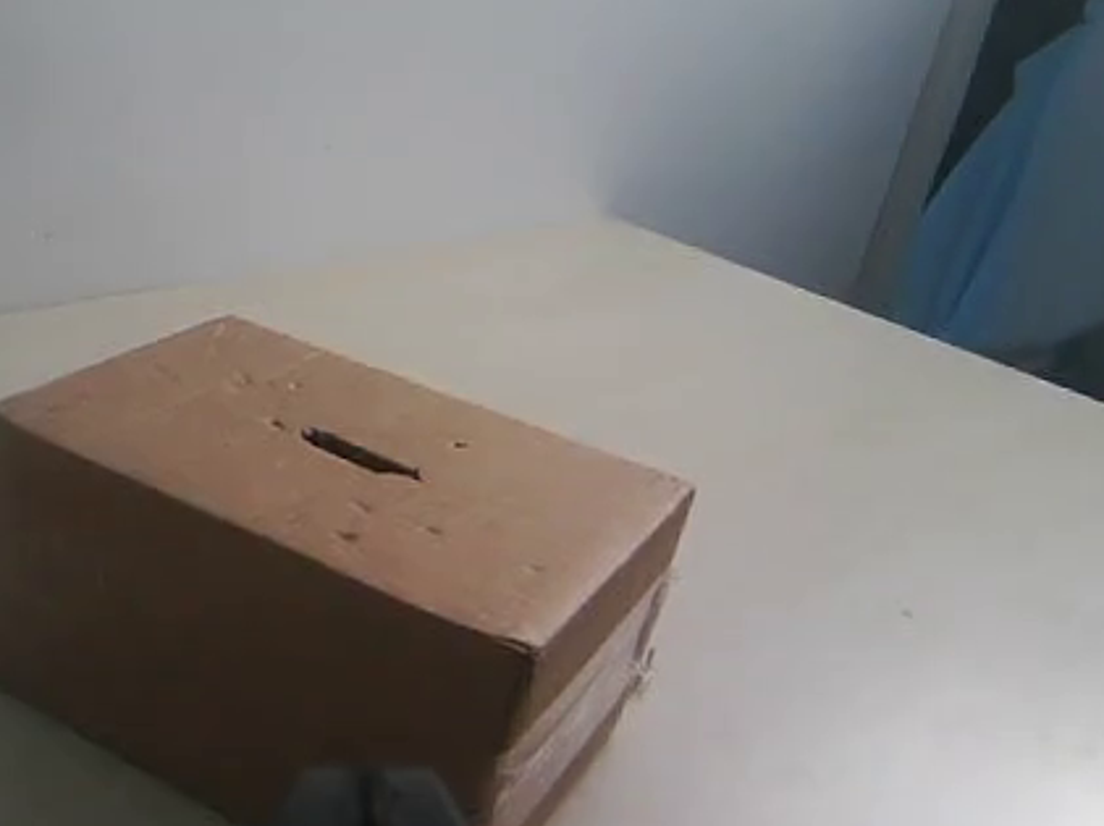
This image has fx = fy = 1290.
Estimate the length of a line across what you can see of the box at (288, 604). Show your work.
True size ~ 16.5 cm
Opposite edges: (215, 806), (374, 370)
Size in the image = sqrt((374 - 215)**2 + (806 - 370)**2) = 464 px
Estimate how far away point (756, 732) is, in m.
0.492
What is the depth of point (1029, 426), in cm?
81.0
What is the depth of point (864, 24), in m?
1.271
